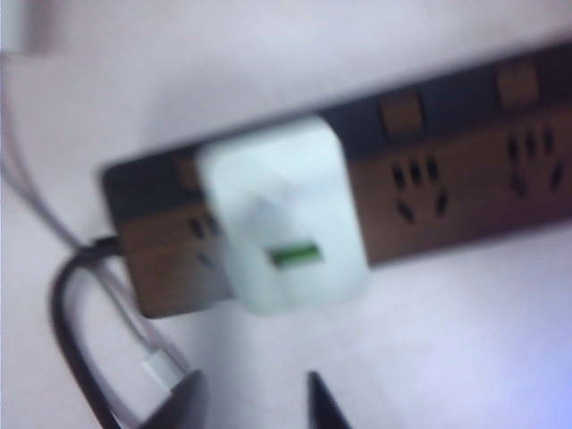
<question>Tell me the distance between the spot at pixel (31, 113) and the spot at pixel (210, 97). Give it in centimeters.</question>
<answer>Straight line: 9.5 cm.</answer>
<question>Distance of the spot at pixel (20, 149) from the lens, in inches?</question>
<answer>Estimated at 8.4 in.</answer>
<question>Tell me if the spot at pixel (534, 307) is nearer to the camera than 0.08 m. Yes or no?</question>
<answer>no</answer>
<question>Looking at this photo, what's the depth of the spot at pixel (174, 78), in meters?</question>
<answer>Maybe 0.198 m.</answer>
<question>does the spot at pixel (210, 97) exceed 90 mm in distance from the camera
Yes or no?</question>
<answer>yes</answer>
